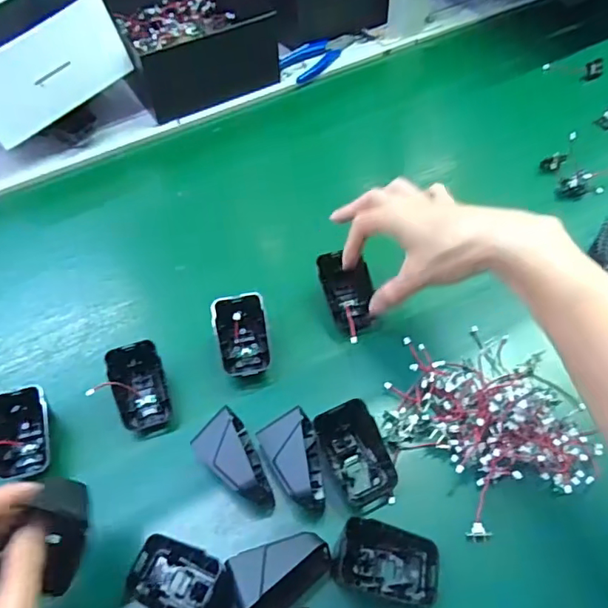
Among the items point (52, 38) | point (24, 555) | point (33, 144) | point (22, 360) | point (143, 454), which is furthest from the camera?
point (33, 144)

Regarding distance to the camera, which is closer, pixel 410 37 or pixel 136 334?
pixel 136 334

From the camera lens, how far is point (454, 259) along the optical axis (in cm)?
36.4

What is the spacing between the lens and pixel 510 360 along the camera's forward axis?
449 mm

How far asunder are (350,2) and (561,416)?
0.649 m

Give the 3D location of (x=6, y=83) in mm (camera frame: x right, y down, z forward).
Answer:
(-328, -240, 596)

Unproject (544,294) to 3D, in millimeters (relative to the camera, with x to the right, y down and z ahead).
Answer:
(145, -5, 333)

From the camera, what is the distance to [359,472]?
0.390 m

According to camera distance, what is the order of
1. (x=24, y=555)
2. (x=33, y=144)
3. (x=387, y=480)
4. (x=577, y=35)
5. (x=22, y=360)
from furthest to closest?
(x=577, y=35) > (x=33, y=144) > (x=22, y=360) > (x=387, y=480) > (x=24, y=555)

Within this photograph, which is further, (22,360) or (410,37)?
(410,37)

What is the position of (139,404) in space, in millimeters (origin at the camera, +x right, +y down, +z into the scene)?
(-136, 84, 428)

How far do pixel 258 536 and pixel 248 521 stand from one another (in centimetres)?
1.5

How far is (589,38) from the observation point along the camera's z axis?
2.932ft

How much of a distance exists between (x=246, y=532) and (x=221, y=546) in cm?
2.0

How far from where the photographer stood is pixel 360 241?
44.5 centimetres

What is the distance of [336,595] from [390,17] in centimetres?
78.4

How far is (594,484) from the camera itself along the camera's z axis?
374mm

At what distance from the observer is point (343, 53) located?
803 millimetres

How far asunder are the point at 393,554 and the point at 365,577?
0.027 meters

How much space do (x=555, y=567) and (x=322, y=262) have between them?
29.6 centimetres

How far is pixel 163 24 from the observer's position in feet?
2.682

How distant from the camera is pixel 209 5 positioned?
2.771 ft

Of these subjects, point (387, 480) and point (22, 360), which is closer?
point (387, 480)
